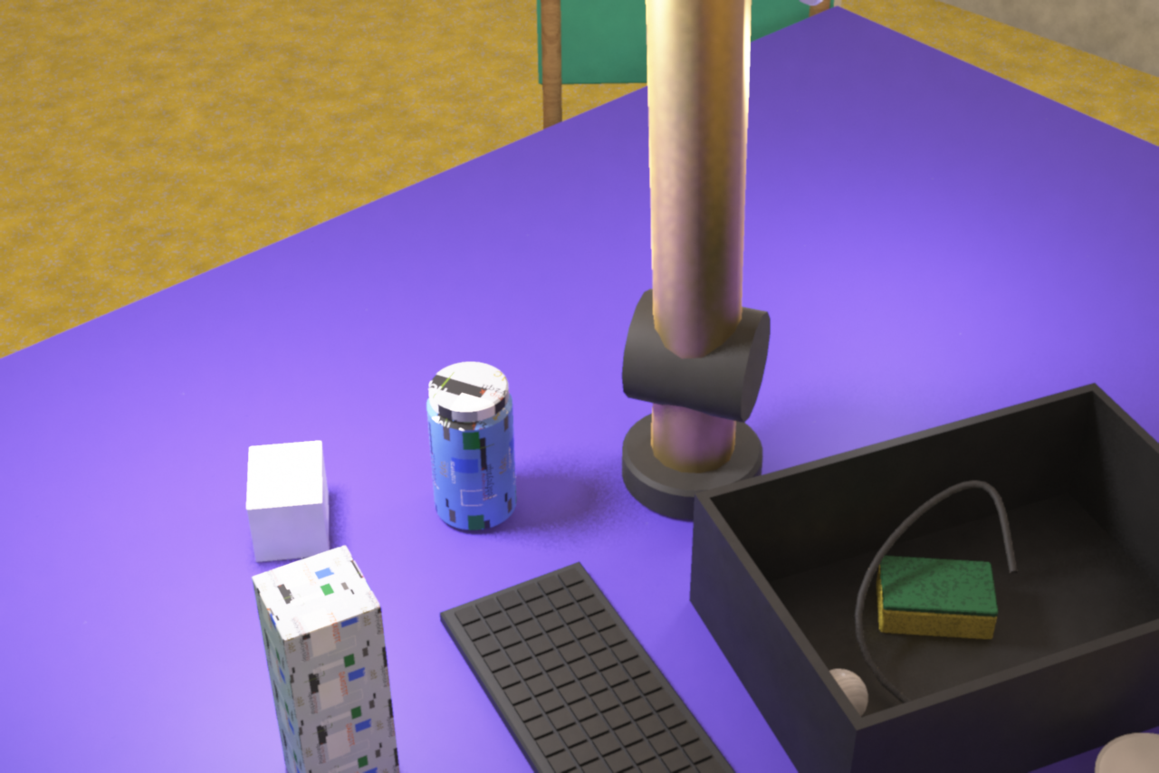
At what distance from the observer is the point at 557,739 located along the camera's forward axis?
1243 mm

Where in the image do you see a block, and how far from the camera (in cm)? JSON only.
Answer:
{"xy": [288, 501], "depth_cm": 138.8}

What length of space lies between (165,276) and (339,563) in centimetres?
214.0

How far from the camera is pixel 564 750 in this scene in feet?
4.07

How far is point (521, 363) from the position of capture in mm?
1642

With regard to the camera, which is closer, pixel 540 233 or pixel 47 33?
pixel 540 233

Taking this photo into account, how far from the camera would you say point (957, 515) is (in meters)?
1.44

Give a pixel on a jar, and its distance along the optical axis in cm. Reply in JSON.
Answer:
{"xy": [472, 445], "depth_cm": 138.3}

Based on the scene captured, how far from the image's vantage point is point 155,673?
1.32 meters

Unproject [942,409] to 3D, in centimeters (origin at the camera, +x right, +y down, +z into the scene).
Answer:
(34.8, 2.2, 158.1)

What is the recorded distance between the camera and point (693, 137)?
1214 millimetres

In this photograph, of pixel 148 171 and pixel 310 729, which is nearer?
pixel 310 729

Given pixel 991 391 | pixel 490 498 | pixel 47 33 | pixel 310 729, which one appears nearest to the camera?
pixel 310 729

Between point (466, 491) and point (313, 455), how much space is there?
0.14 metres

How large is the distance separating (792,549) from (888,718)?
0.895 ft

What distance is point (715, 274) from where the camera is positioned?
1311 millimetres

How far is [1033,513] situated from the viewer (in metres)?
1.46

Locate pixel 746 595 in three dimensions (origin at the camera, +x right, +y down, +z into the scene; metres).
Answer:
(0.127, 0.159, 1.253)

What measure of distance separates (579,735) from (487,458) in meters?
0.26
